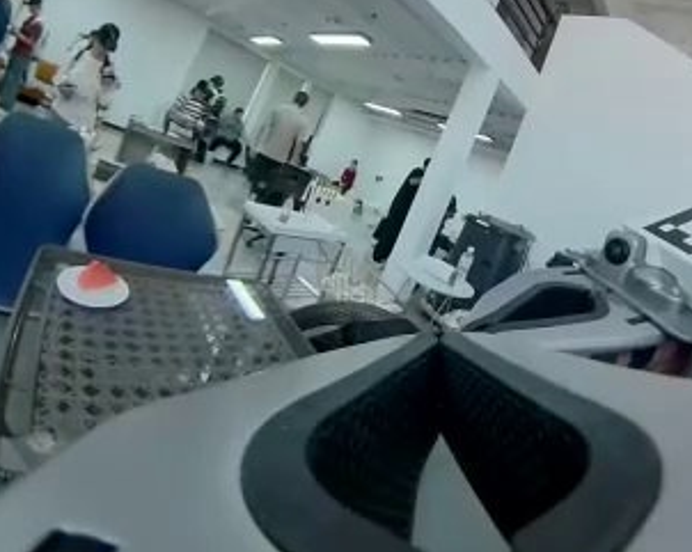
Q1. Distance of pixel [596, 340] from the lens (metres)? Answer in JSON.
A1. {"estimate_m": 0.15}

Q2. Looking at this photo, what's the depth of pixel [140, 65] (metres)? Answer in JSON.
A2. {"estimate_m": 4.55}

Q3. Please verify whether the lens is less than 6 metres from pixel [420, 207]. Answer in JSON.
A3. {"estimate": true}

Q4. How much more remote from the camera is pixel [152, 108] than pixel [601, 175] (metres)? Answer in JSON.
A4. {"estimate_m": 2.60}

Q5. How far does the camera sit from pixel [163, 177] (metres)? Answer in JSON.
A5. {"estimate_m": 1.09}

